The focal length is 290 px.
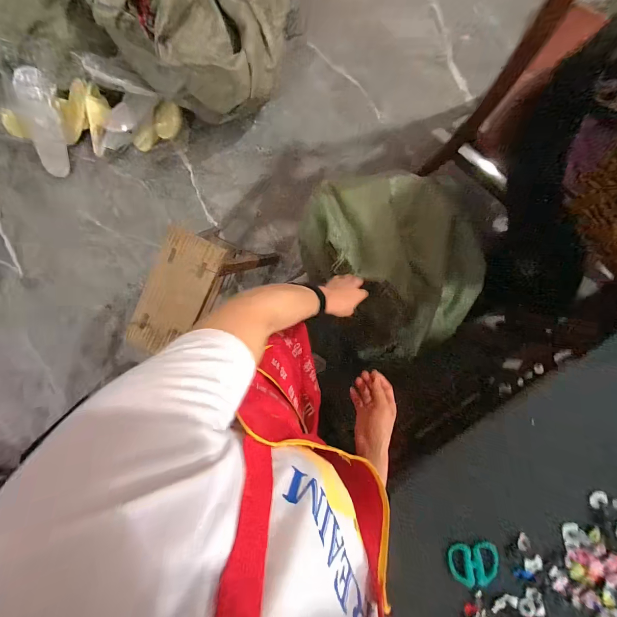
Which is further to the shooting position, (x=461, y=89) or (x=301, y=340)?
(x=461, y=89)

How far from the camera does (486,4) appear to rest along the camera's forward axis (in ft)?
3.685

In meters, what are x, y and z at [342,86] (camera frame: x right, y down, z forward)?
(0.129, -0.832, 1.106)

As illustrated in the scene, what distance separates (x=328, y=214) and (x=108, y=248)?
3.666ft

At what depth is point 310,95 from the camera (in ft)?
3.748

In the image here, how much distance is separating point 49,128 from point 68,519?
1.510 m

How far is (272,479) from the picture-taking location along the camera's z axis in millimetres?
212

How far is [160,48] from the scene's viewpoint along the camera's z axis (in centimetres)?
79.4

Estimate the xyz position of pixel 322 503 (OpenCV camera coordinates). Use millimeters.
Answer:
(10, 147, 223)

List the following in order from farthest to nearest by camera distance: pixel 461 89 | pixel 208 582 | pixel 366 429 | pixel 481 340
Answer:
1. pixel 461 89
2. pixel 481 340
3. pixel 366 429
4. pixel 208 582

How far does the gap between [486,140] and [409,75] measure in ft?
1.736

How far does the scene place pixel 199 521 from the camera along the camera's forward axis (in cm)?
13.0

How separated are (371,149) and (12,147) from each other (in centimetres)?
144.4

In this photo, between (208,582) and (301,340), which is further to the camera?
(301,340)

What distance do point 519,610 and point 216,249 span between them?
96.7 cm

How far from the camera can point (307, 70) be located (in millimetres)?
1141

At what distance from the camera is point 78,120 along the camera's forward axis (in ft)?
3.768

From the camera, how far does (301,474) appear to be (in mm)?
228

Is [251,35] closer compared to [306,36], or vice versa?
[251,35]

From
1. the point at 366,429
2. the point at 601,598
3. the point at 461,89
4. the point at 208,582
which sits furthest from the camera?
the point at 461,89

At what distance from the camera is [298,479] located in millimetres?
223

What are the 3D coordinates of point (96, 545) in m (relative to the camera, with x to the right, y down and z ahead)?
(-0.073, 0.081, 0.101)

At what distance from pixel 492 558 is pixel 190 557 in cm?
65.2
